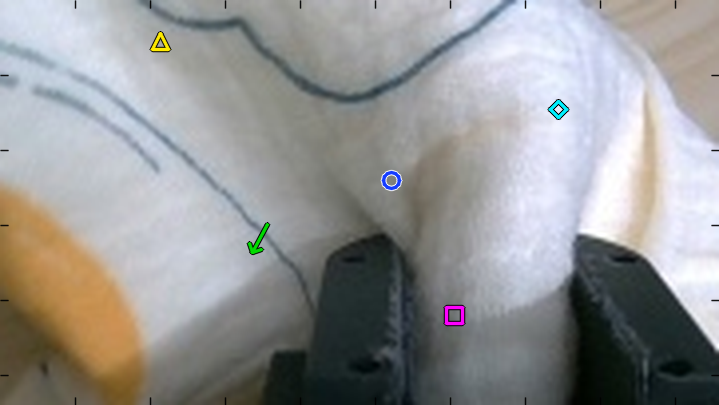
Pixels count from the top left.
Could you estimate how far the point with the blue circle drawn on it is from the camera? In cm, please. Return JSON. {"estimate_cm": 10.1}
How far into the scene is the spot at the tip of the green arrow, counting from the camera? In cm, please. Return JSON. {"estimate_cm": 10.7}
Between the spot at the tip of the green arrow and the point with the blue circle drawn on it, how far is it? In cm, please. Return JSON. {"estimate_cm": 2.0}
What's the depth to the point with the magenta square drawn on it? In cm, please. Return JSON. {"estimate_cm": 9.1}
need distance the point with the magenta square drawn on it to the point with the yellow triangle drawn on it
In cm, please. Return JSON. {"estimate_cm": 4.9}
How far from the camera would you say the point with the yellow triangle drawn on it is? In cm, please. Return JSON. {"estimate_cm": 10.7}
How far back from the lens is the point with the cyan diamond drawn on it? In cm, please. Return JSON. {"estimate_cm": 9.6}
